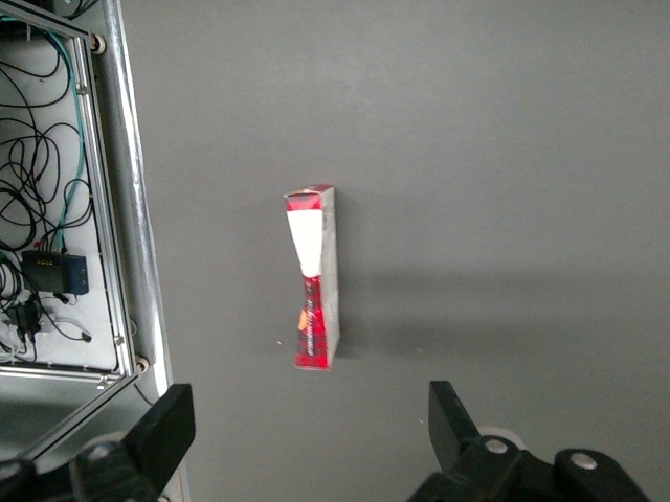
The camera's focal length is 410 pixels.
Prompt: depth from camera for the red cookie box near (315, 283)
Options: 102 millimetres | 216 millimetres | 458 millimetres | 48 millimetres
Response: 458 millimetres

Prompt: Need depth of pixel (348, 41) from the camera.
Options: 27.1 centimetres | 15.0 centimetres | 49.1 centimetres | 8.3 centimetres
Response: 49.1 centimetres

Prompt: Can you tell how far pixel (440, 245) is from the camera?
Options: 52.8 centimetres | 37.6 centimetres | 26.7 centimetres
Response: 52.8 centimetres

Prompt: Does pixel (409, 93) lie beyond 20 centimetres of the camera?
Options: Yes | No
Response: Yes

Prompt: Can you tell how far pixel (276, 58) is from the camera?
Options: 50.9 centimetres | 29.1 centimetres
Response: 50.9 centimetres

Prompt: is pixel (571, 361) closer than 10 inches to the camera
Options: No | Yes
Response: No

